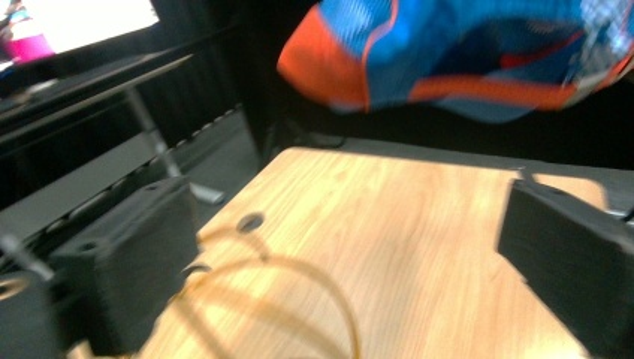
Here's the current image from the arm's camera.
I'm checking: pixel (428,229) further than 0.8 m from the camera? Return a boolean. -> False
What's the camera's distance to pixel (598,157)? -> 1.276 m.
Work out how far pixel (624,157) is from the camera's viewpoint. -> 1.237 m.
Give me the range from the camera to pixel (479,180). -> 0.554 m.
